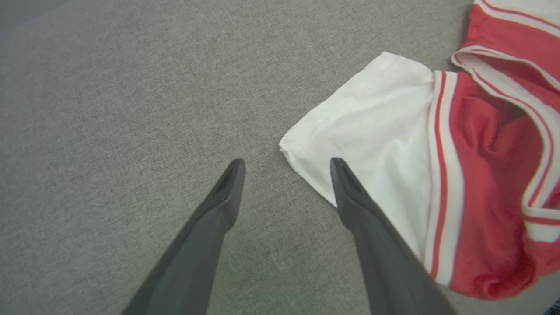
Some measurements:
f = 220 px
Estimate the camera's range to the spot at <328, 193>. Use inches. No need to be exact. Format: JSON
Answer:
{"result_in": 6}
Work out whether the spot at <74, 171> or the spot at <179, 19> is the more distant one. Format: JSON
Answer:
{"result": "spot at <179, 19>"}
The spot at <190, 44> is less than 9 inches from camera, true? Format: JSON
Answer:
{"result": true}
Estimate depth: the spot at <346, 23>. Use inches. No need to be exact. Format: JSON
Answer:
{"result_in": 7}
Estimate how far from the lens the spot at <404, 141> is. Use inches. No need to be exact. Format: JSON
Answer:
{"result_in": 6}
